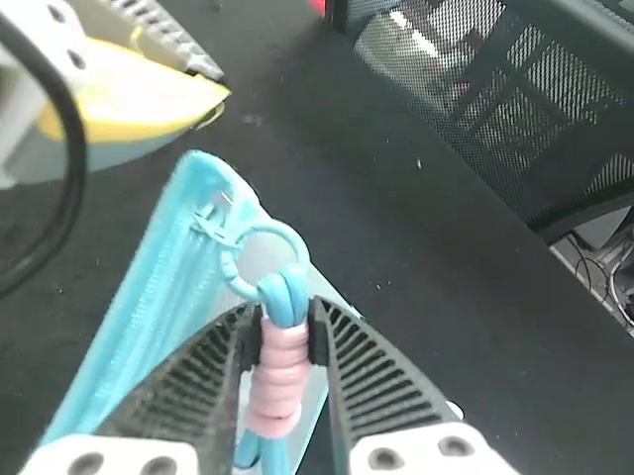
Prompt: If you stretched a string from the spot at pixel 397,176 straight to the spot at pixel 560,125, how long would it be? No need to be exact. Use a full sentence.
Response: The Euclidean distance from the spot at pixel 397,176 to the spot at pixel 560,125 measures 17 cm.

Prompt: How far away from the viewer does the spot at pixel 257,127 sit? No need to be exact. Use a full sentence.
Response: The spot at pixel 257,127 sits 43 cm from the camera.

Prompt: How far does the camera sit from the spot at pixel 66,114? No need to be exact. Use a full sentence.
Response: Relative to the camera, the spot at pixel 66,114 sits at a depth of 8 cm.

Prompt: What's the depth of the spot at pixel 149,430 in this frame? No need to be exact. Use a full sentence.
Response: From where the picture was taken, the spot at pixel 149,430 is about 8 cm away.

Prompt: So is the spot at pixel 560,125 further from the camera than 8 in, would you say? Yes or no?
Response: Yes

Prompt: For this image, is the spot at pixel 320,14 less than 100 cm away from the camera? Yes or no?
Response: Yes

